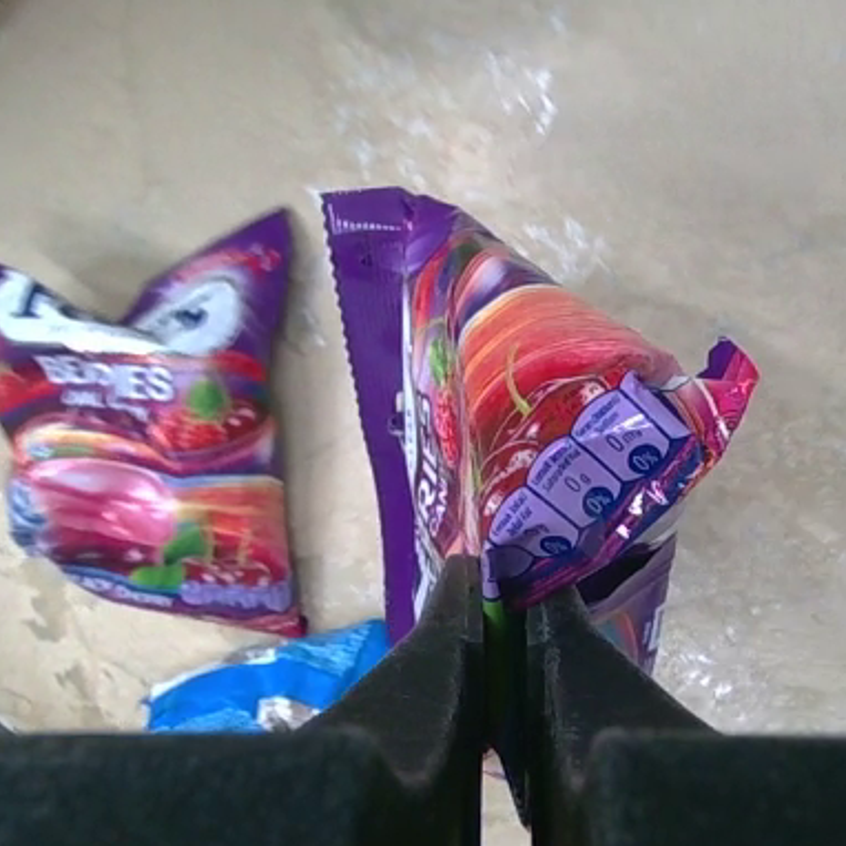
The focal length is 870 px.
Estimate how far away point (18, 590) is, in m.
0.384
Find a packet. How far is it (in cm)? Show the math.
Pixel: (138, 424)
Opposite edges: (13, 461), (274, 425)
Size in the image = √((274 − 13)² + (461 − 425)²) = 263 px
Real size ≈ 8.9 cm
Distance = focal length × real size / size in the image = 870 × 8.9 / 263 = 29.4 cm
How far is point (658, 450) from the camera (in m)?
0.116
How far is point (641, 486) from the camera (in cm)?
11.7
